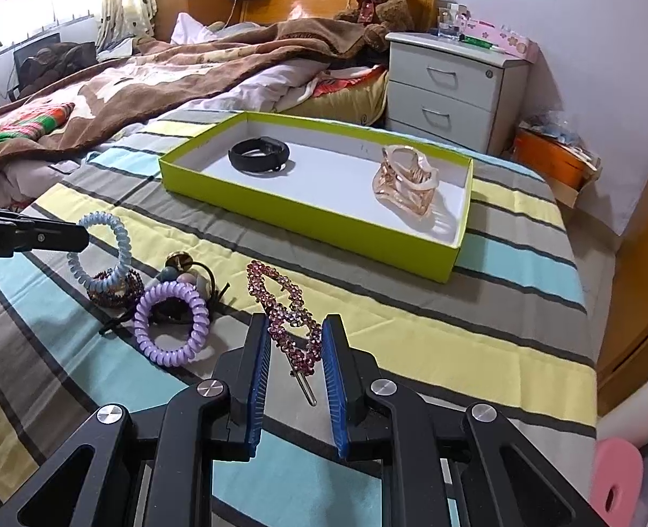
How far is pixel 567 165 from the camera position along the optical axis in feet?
2.889

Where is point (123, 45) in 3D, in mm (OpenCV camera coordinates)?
(-1501, -1655, 1769)

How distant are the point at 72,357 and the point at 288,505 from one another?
0.531ft

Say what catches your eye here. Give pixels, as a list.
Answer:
- pink rhinestone hair clip [288,314]
- dark beaded bracelet [119,291]

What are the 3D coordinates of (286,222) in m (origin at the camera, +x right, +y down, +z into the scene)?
(-0.028, -0.032, 0.252)

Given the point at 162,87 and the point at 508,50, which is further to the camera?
the point at 508,50

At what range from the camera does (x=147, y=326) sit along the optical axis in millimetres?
183

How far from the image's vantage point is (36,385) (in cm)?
14.3

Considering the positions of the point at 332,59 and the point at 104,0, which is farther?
the point at 104,0

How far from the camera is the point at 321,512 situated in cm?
12.2

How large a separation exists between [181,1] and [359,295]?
238.0 cm

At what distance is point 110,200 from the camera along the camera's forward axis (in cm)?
29.1

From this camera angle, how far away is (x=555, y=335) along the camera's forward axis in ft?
0.618

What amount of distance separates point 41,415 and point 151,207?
0.214 metres

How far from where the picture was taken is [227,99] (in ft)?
2.216

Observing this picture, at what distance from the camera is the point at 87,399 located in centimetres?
14.7

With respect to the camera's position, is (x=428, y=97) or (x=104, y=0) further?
(x=104, y=0)

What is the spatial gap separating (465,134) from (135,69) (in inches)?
56.49
